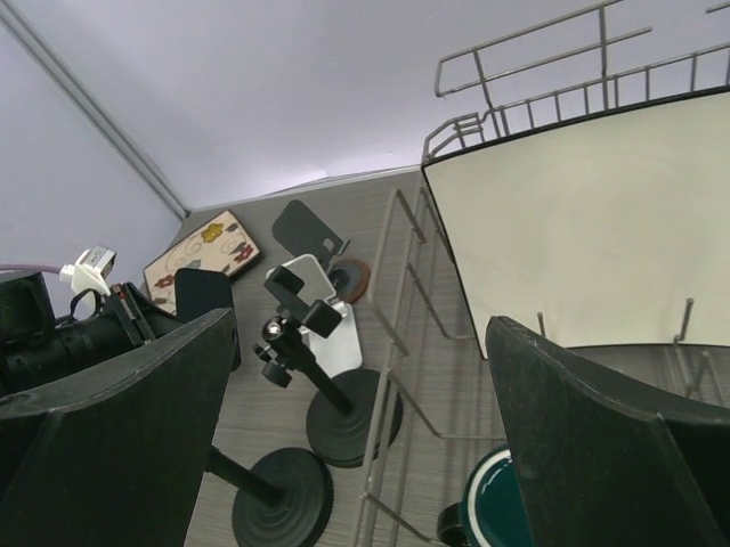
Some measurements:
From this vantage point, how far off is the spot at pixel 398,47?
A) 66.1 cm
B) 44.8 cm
A
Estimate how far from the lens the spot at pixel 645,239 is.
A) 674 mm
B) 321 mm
B
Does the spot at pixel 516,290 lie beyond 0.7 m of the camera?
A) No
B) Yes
A
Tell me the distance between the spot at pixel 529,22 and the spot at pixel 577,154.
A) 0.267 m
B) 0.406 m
B
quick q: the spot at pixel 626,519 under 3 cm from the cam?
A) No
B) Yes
A
